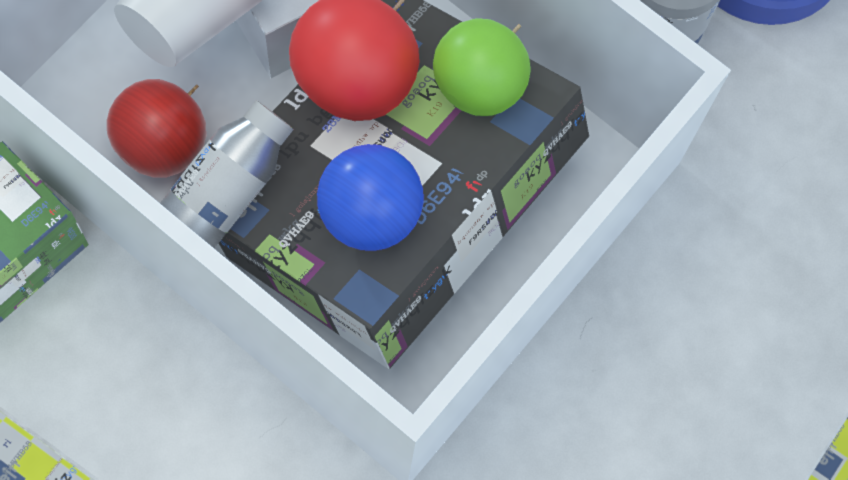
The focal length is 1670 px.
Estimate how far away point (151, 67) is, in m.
1.19
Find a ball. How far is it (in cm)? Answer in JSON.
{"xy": [370, 197], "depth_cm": 99.5}
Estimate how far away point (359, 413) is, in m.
1.00
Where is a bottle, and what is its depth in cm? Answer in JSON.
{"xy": [228, 173], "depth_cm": 103.7}
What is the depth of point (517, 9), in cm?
113.9
